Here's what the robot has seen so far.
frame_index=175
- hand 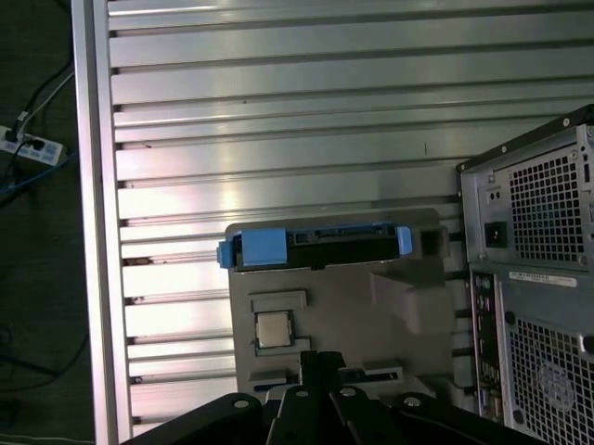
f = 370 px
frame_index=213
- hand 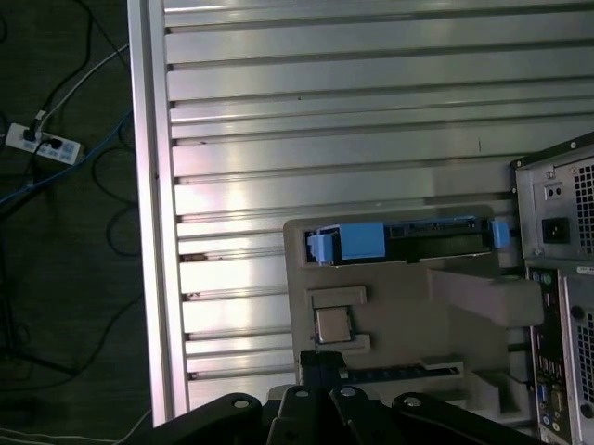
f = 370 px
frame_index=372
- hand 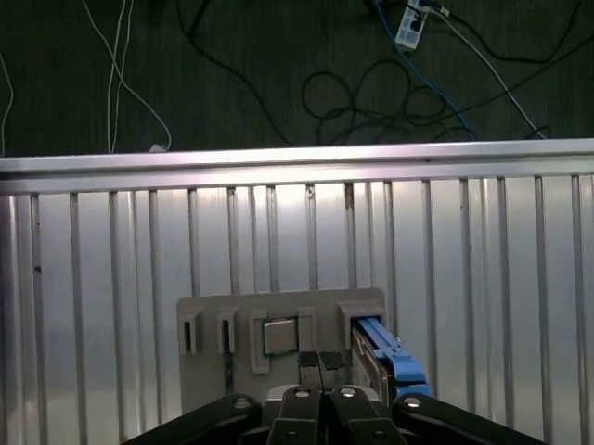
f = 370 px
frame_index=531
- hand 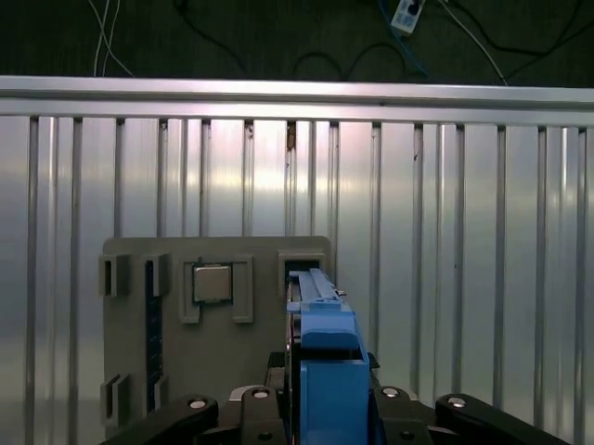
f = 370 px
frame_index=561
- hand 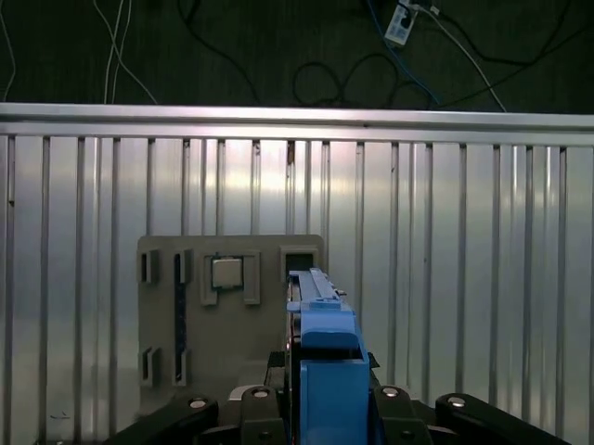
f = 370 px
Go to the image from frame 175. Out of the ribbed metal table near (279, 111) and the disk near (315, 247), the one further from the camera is the ribbed metal table.
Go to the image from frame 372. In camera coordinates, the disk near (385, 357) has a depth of 9.4 in.
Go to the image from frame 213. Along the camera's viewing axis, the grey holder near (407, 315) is 14.6 in out.
